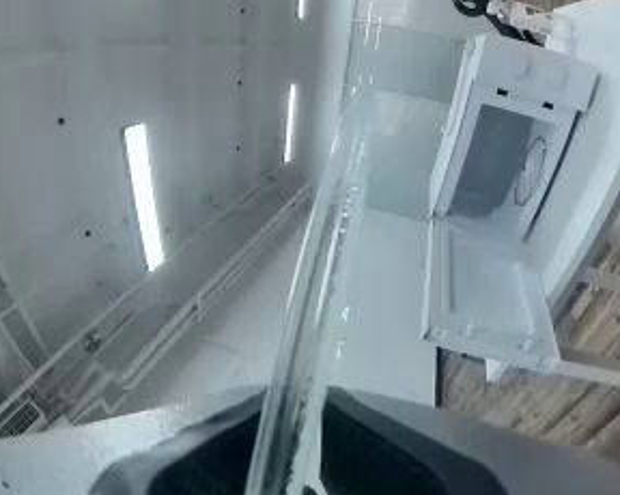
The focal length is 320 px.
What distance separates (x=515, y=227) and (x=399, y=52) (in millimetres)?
4678

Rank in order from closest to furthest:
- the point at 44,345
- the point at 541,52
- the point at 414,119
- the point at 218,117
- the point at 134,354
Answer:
the point at 541,52 → the point at 44,345 → the point at 134,354 → the point at 218,117 → the point at 414,119

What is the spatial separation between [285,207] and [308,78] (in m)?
2.225

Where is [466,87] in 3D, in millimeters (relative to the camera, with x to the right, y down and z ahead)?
(314, -318, 564)

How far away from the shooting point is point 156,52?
8.412ft

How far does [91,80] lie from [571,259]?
3005 mm

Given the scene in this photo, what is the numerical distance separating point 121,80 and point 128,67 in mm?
133

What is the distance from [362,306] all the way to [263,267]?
1.368 meters

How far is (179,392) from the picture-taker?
2741mm

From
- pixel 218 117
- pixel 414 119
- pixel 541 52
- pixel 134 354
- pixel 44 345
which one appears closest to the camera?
pixel 541 52

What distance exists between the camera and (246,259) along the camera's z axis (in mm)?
3842

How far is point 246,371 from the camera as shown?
3.021 m

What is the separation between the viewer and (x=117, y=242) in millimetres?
2841

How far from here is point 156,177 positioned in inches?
123.94

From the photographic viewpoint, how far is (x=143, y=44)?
94.17 inches

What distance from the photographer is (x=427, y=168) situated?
5.046 meters

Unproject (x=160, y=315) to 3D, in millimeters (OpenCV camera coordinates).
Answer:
(-1523, 705, 3070)

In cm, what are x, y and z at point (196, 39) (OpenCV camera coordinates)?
(-123.8, -227.7, 301.1)

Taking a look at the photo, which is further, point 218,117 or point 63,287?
point 218,117

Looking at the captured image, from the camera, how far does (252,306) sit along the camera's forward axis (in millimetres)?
3666

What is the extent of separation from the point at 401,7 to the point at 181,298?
4910mm

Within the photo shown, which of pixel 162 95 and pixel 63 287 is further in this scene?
pixel 162 95

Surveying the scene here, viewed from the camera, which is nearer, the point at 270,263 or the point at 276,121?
the point at 270,263
